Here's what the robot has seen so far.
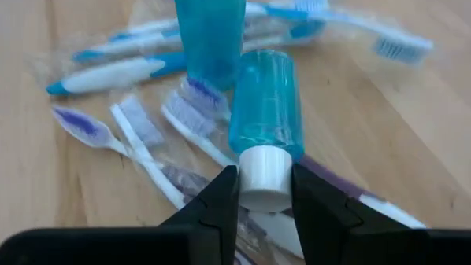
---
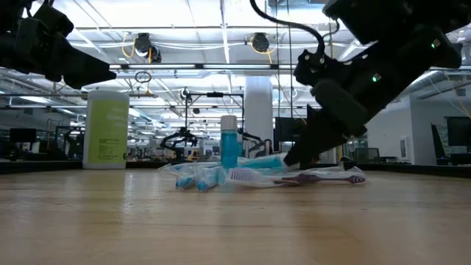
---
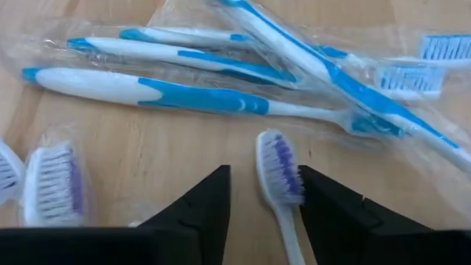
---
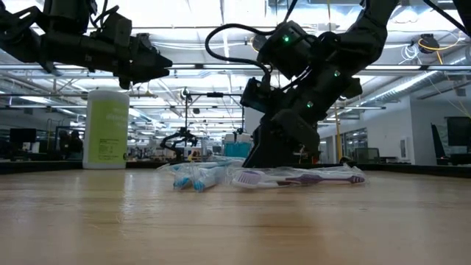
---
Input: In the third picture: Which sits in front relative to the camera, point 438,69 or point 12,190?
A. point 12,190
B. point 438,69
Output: A
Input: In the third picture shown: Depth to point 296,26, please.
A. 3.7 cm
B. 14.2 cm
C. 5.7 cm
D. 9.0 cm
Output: B
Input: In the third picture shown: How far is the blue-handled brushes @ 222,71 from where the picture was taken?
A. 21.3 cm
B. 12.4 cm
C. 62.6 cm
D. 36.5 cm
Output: B
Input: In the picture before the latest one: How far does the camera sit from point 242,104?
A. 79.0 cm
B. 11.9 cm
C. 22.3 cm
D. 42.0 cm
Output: B
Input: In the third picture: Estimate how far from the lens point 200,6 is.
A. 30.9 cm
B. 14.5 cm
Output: B
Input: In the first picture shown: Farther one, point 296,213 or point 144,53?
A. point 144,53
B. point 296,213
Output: A
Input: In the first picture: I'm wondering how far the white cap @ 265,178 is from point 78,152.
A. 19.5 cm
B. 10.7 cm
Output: B
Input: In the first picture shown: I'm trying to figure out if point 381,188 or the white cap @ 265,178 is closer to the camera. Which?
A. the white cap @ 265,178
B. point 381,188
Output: A
